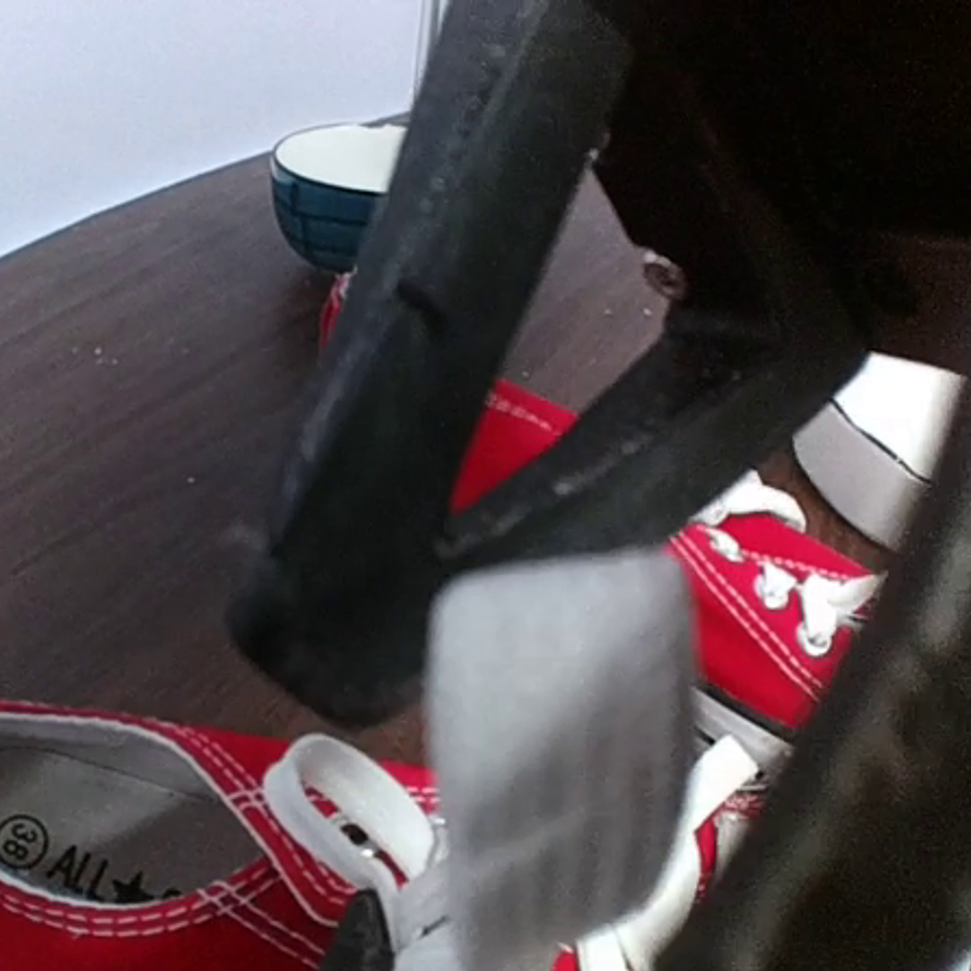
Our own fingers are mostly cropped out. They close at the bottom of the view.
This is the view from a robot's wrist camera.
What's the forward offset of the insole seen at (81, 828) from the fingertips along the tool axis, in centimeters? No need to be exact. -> Around 4 cm.
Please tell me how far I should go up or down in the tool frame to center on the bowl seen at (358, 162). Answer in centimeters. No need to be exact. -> Up by 13 cm.
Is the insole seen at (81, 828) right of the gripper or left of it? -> Left.
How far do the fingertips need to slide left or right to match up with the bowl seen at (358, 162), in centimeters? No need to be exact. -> Left by 2 cm.
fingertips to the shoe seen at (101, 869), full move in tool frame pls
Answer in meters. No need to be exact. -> Left by 0.06 m, down by 0.03 m and forward by 0.03 m.
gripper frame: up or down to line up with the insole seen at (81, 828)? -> Down.
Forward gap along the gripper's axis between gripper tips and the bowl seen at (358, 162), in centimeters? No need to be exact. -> Around 34 cm.
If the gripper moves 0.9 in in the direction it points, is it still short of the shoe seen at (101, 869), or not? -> Yes.
